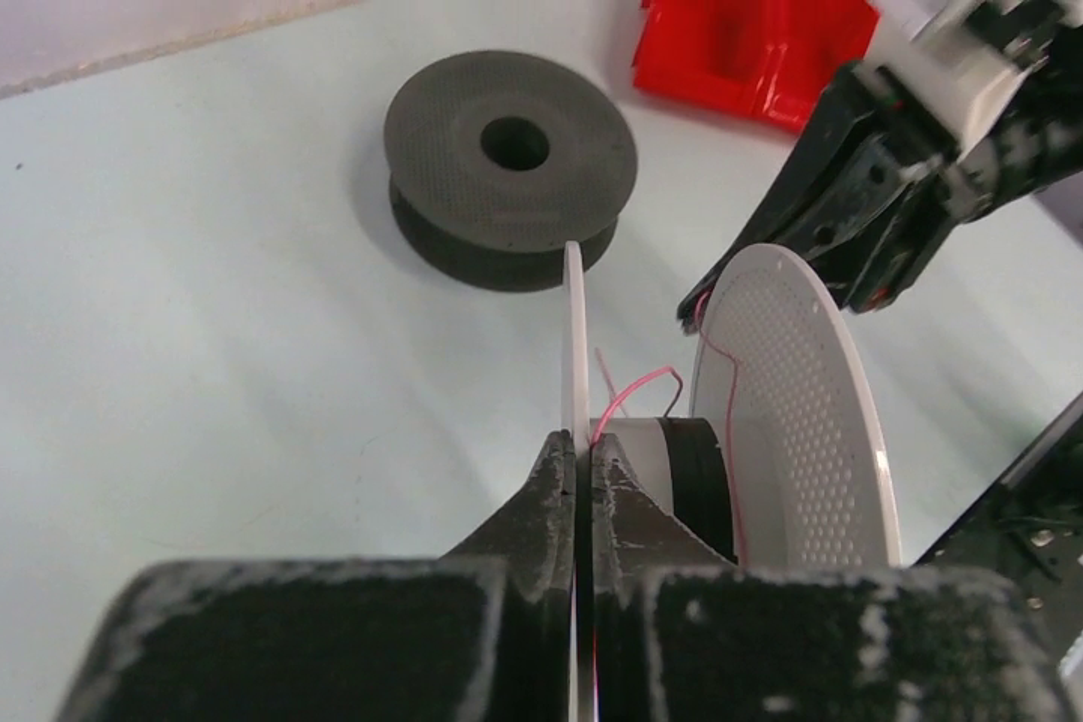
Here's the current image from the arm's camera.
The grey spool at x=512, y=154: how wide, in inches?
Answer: About 7.5 inches, judging by the image.
